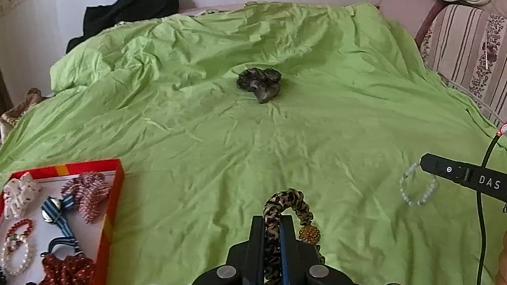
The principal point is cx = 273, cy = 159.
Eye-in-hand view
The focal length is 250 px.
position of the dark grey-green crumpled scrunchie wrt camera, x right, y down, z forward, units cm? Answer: -2.7, -16.2, 50.3
